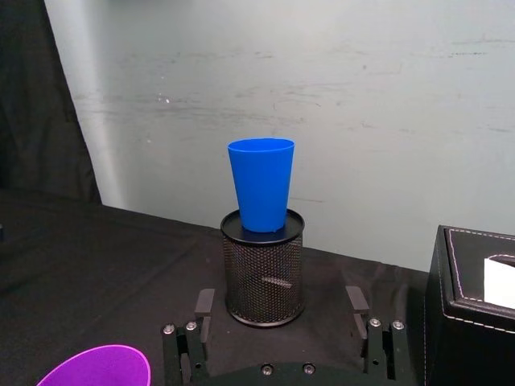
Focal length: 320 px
Question: Set the gripper width for the blue cup: how wide is it (cm)? No need to be exact. Leave out the unit.
Answer: 5

Question: Can you estimate how long the blue cup is (cm)? No need to be exact. Leave out the unit.
Answer: 10

Question: What depth would a depth sensor at the camera report for the blue cup (cm)? No need to be exact. Leave out the unit.
Answer: 27

